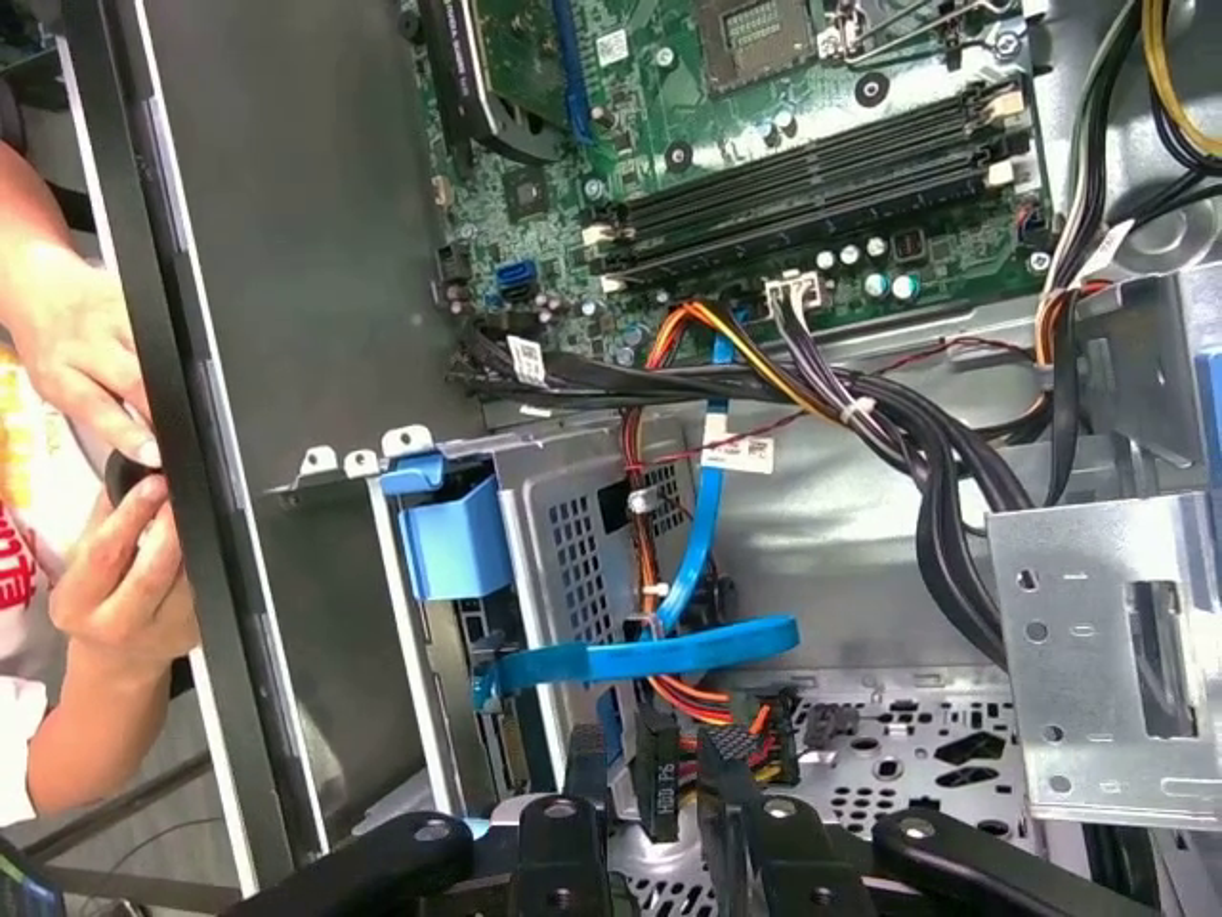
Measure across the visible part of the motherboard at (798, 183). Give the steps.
True size ≈ 24.8 cm
Edges: (434, 183), (1043, 183)
Size in the image = 1043 − 434 = 609 px
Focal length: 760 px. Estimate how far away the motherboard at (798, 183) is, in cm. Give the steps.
Distance = focal length × true size / size in the image = 760 × 24.8 / 609 = 30.9 cm
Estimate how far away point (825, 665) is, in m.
0.323
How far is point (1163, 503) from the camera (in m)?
0.128
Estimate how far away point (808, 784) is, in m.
0.252
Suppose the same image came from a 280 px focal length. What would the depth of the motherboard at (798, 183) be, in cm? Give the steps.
Distance = focal length × true size / size in the image = 280 × 24.8 / 609 = 11.4 cm
